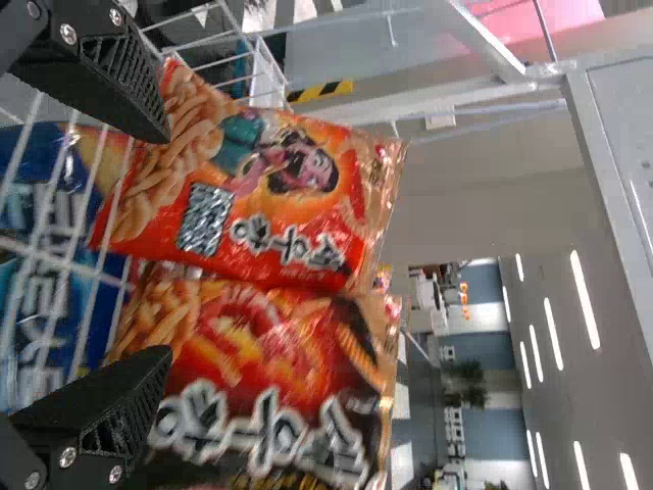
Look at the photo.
**Question:** Measure the black-and-red bag at 256,368 to the surface at 248,133, straight line.
**Answer:** Approximately 0.176 m.

**Question:** Measure the surface at 139,16 to the red-orange bag at 265,195, straight line.
**Answer:** Approximately 1.820 m.

**Question:** Measure the surface at 499,83 to the surface at 190,307, straight line.
**Answer:** Approximately 0.314 m.

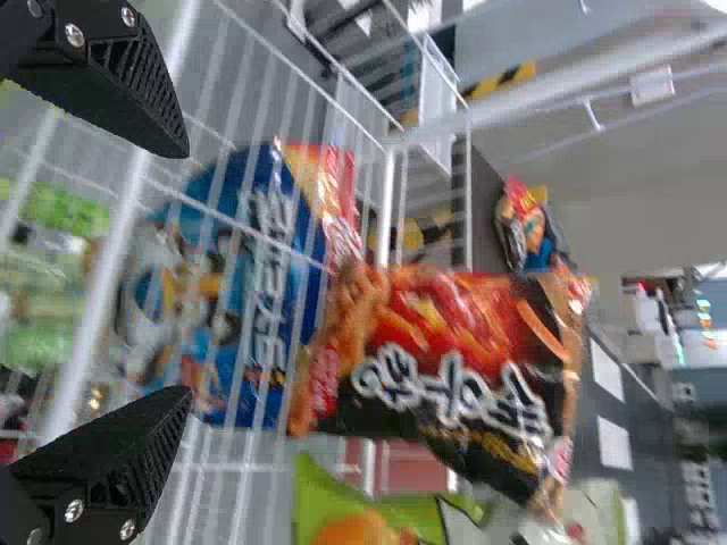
**Question:** Measure the surface at 608,211 to the orange-and-black bag at 454,369, straight line.
**Answer:** Approximately 1.440 m.

**Question:** Measure the surface at 431,357 to the surface at 468,91, straight line.
**Answer:** Approximately 1.935 m.

**Question:** Measure the surface at 361,341 to the surface at 607,175, straight line.
**Answer:** Approximately 1.399 m.

